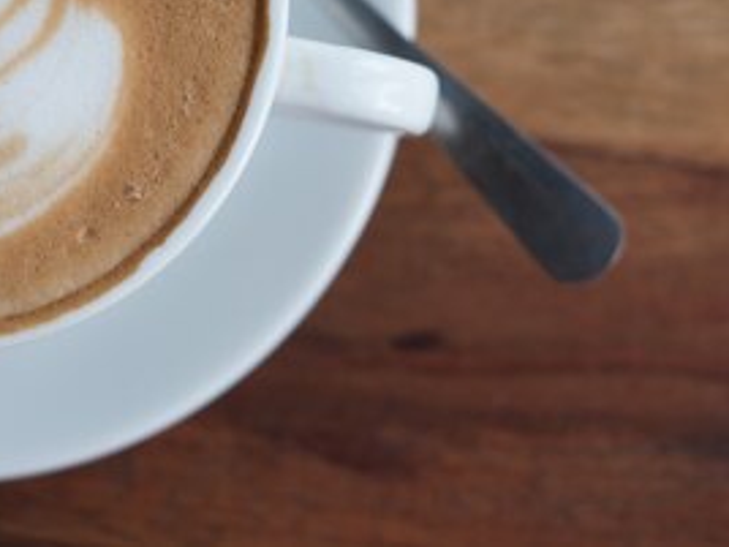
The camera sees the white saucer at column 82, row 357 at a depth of 387 millimetres.
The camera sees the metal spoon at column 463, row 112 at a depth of 396 millimetres.
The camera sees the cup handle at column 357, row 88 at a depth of 343 millimetres.
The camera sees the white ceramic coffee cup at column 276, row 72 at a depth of 345 millimetres.
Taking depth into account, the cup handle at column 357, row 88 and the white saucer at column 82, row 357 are 75 millimetres apart.
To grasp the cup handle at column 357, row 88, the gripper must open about 10 millimetres.
